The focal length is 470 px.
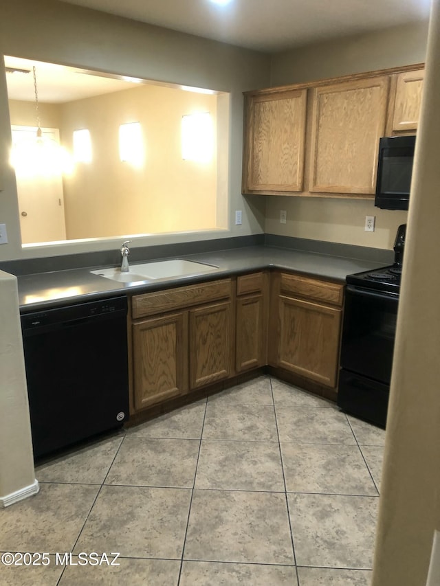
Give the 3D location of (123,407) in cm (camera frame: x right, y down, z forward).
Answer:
(-56, 66, 268)

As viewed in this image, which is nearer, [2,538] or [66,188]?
[2,538]

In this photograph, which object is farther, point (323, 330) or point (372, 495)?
point (323, 330)

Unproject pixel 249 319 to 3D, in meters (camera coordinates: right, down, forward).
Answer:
(0.21, 0.19, 3.34)

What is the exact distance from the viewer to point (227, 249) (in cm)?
384

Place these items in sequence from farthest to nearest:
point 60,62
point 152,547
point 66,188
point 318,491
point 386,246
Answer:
1. point 66,188
2. point 386,246
3. point 60,62
4. point 318,491
5. point 152,547

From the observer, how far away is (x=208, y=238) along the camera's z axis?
3693 millimetres

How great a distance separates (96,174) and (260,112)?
3.12 meters

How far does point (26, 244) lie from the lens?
289 centimetres

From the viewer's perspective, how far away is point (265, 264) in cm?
331

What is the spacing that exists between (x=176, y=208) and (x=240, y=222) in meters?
1.18

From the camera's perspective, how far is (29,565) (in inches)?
71.3

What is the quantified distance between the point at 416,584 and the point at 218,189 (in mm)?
3498

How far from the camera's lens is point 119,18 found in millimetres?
2867

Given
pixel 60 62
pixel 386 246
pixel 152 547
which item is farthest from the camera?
pixel 386 246

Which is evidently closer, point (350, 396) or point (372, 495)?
point (372, 495)

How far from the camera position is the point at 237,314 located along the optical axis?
3252 millimetres

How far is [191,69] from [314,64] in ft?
3.07

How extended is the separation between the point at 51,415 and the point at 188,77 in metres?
2.42

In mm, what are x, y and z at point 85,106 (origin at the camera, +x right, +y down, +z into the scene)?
(-1736, -2416, 6016)

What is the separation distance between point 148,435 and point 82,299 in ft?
3.05

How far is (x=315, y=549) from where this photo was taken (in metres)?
1.90

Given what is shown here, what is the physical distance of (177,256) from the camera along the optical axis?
11.5 feet
